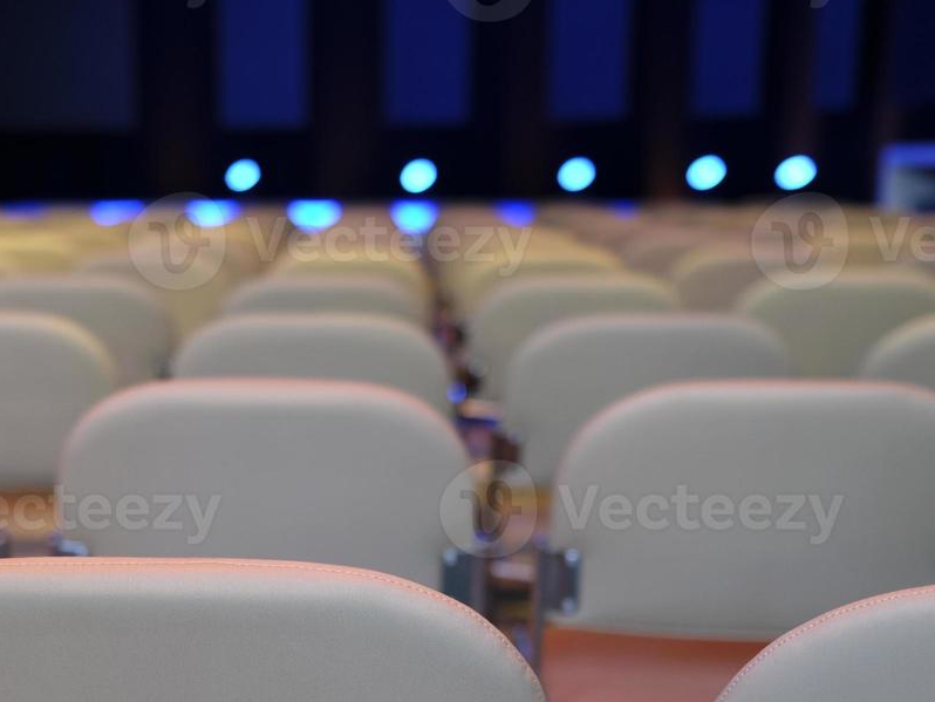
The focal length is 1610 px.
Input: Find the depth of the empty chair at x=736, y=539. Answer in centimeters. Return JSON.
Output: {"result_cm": 136.0}
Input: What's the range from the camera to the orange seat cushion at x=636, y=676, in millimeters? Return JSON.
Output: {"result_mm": 1537}
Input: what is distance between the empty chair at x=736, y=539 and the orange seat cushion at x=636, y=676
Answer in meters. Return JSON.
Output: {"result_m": 0.224}
